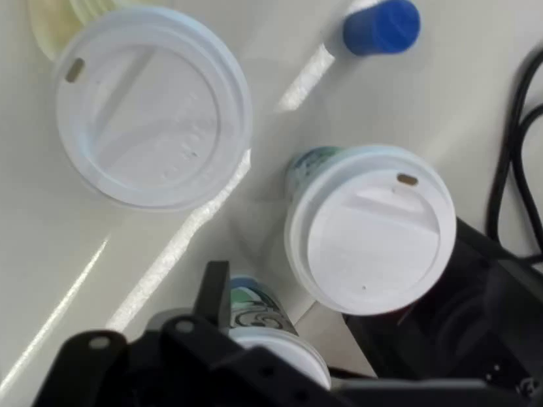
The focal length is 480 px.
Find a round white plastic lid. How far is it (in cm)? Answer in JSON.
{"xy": [370, 228], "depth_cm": 23.5}
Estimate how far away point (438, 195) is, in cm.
23.2
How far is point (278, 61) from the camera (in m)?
0.325
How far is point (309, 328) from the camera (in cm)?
39.3
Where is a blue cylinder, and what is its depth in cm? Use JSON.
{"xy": [382, 27], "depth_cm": 27.0}
